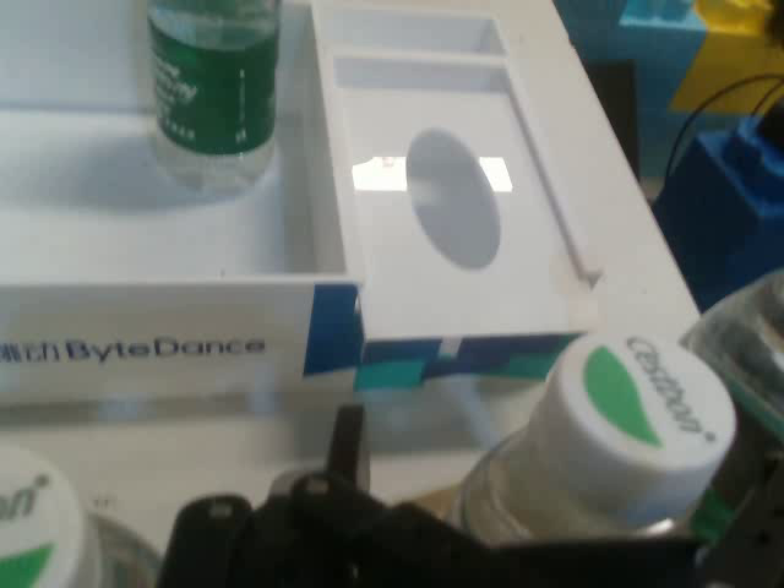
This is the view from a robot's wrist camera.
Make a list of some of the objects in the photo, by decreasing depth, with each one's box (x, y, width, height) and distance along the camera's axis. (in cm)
1. blue plastic object: [654, 118, 130, 192], 96.0 cm
2. clear plastic water bottle: [148, 0, 133, 192], 33.5 cm
3. white box: [0, 0, 601, 404], 31.5 cm

